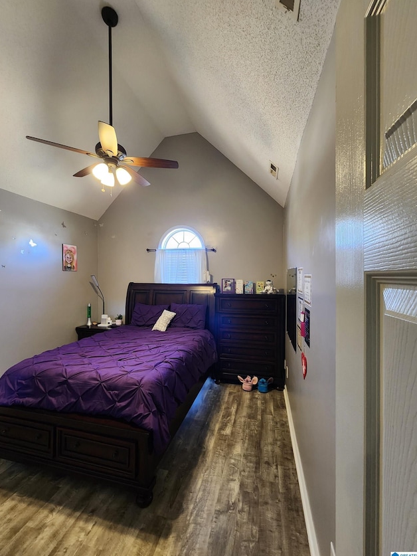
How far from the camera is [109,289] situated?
4434 mm

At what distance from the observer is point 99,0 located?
1983 millimetres

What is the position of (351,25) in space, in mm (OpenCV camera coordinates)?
(302, -532, 497)

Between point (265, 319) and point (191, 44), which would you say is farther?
point (265, 319)

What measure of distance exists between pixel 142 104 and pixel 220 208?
1.81m

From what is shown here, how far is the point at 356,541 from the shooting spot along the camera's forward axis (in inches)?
17.3

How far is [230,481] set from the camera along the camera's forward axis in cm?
171

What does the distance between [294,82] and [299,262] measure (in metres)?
1.15

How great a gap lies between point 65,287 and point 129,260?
44.8 inches

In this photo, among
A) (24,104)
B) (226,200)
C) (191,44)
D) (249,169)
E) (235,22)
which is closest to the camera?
(235,22)

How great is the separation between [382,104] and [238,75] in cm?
161

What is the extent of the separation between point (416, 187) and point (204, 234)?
3779 millimetres

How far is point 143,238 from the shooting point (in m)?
4.26

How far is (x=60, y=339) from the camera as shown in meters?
3.67

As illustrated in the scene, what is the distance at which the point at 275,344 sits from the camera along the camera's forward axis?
323cm

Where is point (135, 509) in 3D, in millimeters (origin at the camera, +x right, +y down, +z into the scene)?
(-475, 1509, 1508)

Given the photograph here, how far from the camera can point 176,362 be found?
2.06 meters

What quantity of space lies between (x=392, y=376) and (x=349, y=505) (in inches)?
13.5

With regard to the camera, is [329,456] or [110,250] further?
[110,250]

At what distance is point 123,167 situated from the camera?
7.52 feet

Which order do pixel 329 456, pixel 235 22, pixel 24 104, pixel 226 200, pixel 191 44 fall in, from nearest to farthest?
pixel 329 456 < pixel 235 22 < pixel 191 44 < pixel 24 104 < pixel 226 200

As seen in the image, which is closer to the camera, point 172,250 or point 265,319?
point 265,319

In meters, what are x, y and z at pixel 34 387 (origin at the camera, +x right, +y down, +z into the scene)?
(-1.31, 0.82, 1.74)
